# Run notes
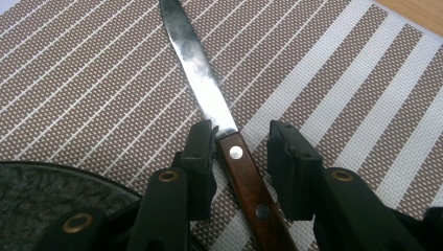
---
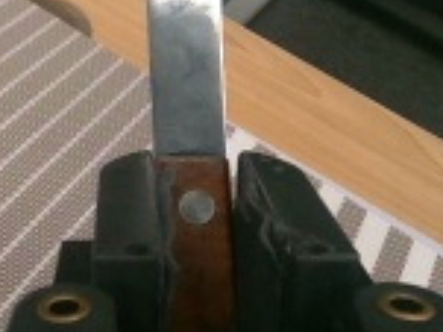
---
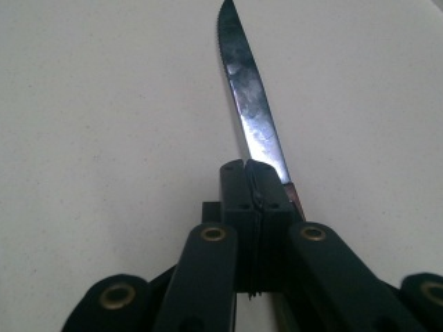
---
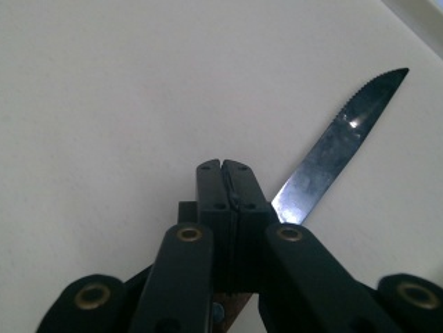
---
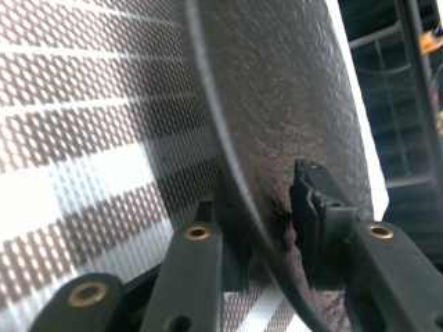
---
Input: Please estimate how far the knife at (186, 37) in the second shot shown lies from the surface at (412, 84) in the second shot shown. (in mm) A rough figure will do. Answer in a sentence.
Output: The knife at (186, 37) in the second shot shown and the surface at (412, 84) in the second shot shown sit about 1512 mm from each other.
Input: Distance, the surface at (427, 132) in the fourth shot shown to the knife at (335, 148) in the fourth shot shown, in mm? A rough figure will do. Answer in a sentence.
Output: The real-world distance between the surface at (427, 132) in the fourth shot shown and the knife at (335, 148) in the fourth shot shown is approximately 49 mm.
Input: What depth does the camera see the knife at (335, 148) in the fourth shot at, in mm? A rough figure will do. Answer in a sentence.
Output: The knife at (335, 148) in the fourth shot lies at roughly 135 mm from the camera.
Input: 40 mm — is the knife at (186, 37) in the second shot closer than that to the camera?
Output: No.
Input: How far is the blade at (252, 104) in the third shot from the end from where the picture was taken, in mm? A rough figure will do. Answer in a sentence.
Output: Relative to the camera, the blade at (252, 104) in the third shot from the end sits at a depth of 132 mm.
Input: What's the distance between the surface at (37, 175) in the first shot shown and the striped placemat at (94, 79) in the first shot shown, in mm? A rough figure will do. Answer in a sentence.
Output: The real-world distance between the surface at (37, 175) in the first shot shown and the striped placemat at (94, 79) in the first shot shown is approximately 58 mm.
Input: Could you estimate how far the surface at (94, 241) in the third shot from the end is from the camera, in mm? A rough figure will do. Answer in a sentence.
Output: The distance from the camera to the surface at (94, 241) in the third shot from the end comes out to 103 mm.
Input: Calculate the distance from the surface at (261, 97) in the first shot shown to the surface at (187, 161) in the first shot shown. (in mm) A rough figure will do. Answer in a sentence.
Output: The surface at (261, 97) in the first shot shown and the surface at (187, 161) in the first shot shown are 66 mm apart.
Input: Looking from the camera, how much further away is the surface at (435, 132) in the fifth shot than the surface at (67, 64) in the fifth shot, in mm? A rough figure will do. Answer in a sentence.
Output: Along the optical axis, the surface at (435, 132) in the fifth shot is offset behind the surface at (67, 64) in the fifth shot by 932 mm.
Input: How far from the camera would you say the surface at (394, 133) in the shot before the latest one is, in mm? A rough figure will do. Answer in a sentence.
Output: Along the camera's viewing axis, the surface at (394, 133) in the shot before the latest one is 144 mm out.
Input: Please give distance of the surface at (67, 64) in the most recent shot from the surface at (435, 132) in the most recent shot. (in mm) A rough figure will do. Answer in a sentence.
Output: As the crow flies, the surface at (67, 64) in the most recent shot to the surface at (435, 132) in the most recent shot is 1229 mm.
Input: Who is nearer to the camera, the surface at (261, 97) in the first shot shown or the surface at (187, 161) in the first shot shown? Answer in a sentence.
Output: The nearer to the camera, of the surface at (261, 97) in the first shot shown and the surface at (187, 161) in the first shot shown, is the surface at (187, 161) in the first shot shown.
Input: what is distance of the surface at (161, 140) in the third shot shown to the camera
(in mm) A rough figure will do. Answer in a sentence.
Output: The estimated depth of the surface at (161, 140) in the third shot shown from the camera is 121 mm.
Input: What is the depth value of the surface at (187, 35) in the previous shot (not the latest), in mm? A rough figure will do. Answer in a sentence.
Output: The range from the camera to the surface at (187, 35) in the previous shot (not the latest) is 144 mm.
